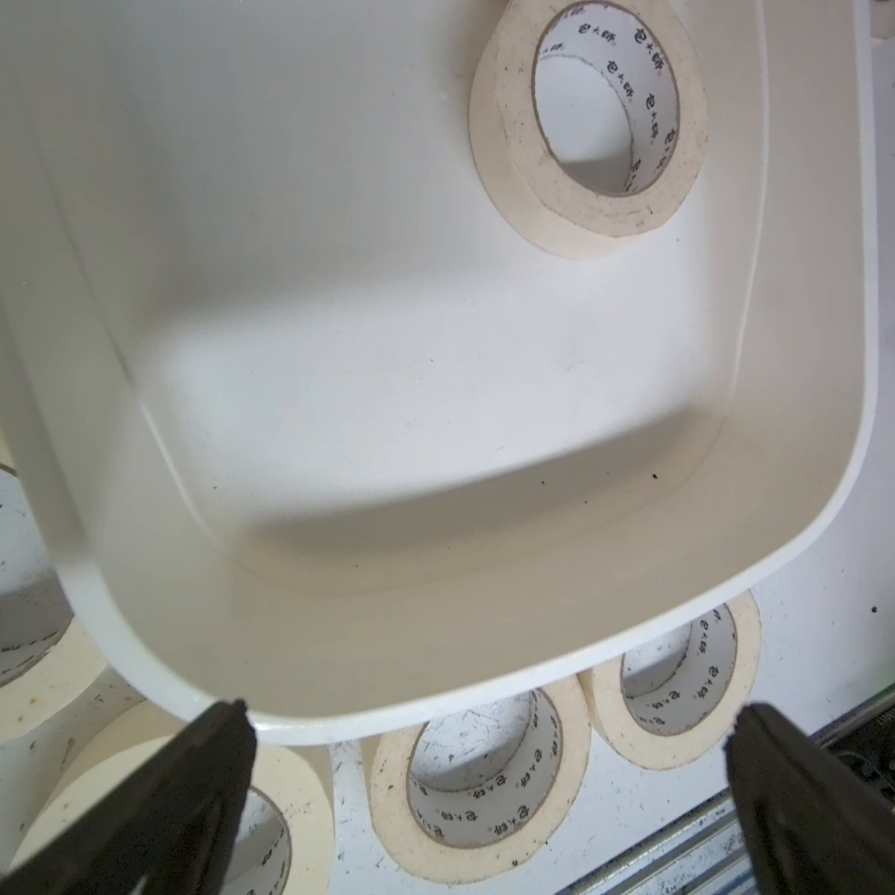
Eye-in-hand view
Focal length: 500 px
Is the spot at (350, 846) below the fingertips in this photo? yes
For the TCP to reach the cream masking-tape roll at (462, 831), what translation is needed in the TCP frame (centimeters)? left 1.5 / down 19.0 / forward 8.1
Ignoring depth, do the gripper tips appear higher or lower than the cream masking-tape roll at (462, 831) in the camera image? higher
